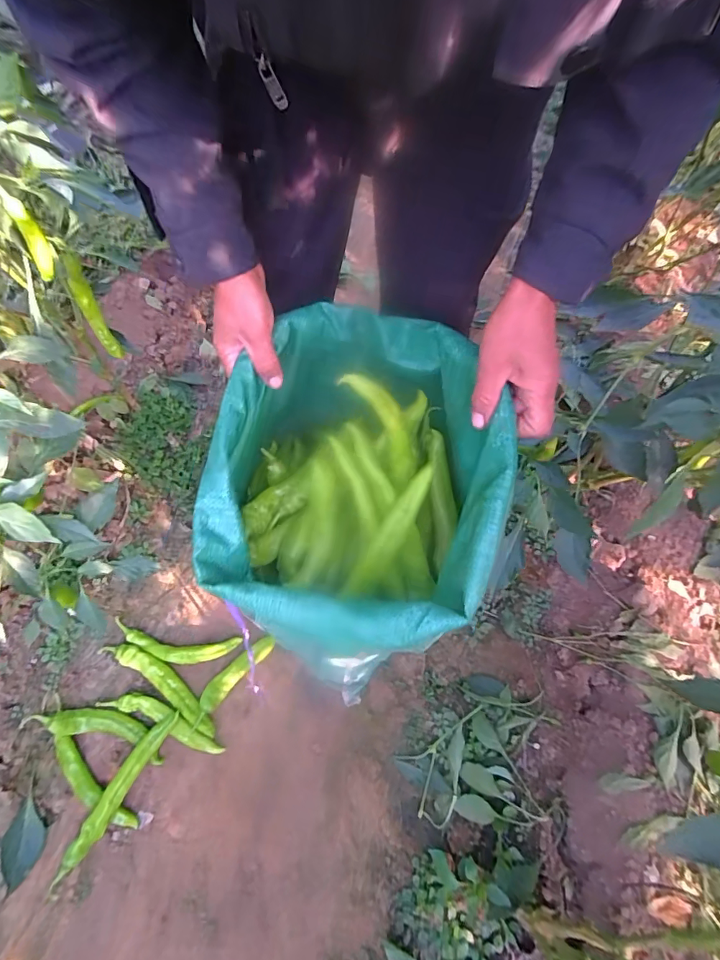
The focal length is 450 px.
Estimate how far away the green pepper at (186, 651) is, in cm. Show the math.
Edges: (116, 624), (242, 642)
Actual size ≈ 25.6 cm
Apparent size = sqrt((242 - 116)^2 + (642 - 624)^2) = 127 px
Depth = focal length * actual size / apparent size = 450 * 25.6 / 127 = 90.7 cm
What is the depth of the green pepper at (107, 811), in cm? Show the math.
Edges: (166, 718), (52, 889)
Actual size ≈ 35.4 cm
Apparent size = sqrt((166 - 52)^2 + (889 - 718)^2) = 206 px
Depth = focal length * actual size / apparent size = 450 * 35.4 / 206 = 77.3 cm
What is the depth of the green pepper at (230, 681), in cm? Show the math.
Edges: (269, 637), (192, 722)
Actual size ≈ 22.2 cm
Apparent size = sqrt((269 - 192)^2 + (722 - 637)^2) = 115 px
Depth = focal length * actual size / apparent size = 450 * 22.2 / 115 = 86.9 cm
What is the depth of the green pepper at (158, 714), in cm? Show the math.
Edges: (114, 699), (224, 751)
Actual size ≈ 22.9 cm
Apparent size = sqrt((224 - 114)^2 + (751 - 699)^2) = 122 px
Depth = focal length * actual size / apparent size = 450 * 22.9 / 122 = 84.5 cm
